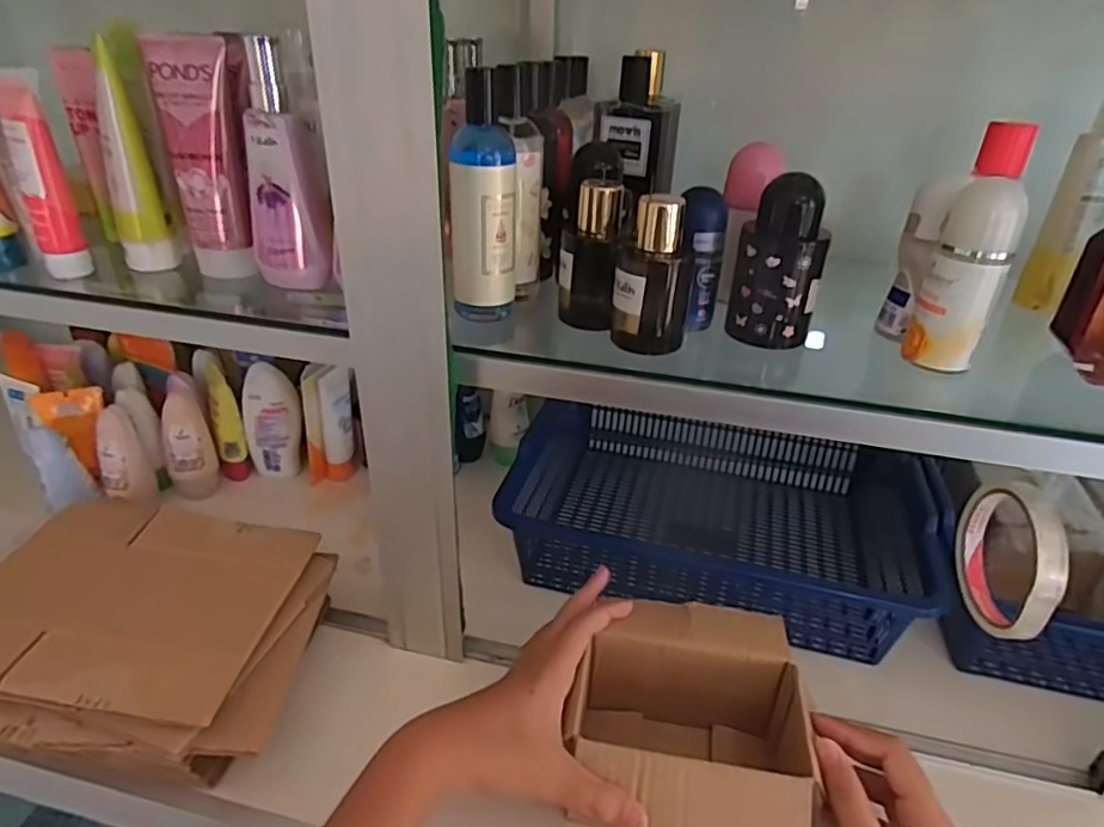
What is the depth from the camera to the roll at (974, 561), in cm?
40.1
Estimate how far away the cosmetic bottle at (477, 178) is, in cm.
41.6
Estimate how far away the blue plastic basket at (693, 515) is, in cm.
64.6
